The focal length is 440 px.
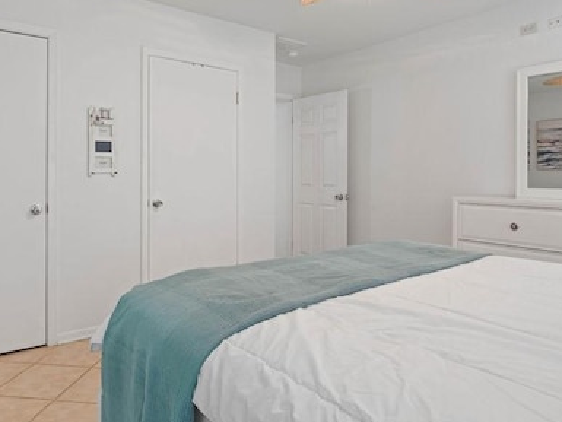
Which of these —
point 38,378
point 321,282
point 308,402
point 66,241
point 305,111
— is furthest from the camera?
point 305,111

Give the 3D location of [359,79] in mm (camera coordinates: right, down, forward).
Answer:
(790, -1337, 4470)

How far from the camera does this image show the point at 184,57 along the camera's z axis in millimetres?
3367

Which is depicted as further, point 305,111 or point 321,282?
point 305,111

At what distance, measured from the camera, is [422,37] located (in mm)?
3885

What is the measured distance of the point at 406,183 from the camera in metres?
4.13

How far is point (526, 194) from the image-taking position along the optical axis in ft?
10.8

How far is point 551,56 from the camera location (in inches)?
125

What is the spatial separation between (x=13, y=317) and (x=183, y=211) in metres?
1.33

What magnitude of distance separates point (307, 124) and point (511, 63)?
2.13m

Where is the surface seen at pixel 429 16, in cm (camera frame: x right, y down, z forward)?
(119, -157, 355)

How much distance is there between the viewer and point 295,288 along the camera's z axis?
1467 mm

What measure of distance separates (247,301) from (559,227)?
94.9 inches

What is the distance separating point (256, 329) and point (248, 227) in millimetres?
2774

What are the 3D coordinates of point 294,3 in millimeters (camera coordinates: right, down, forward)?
(94, -1544, 3218)

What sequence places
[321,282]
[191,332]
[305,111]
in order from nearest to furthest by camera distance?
[191,332] → [321,282] → [305,111]

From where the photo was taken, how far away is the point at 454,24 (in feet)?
12.0

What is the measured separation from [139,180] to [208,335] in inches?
91.3

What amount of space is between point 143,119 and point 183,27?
2.68ft

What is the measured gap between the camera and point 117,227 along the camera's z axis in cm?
312

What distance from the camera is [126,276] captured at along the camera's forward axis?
3188 millimetres

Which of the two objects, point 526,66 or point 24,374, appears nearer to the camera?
point 24,374

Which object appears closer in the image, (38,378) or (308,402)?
(308,402)
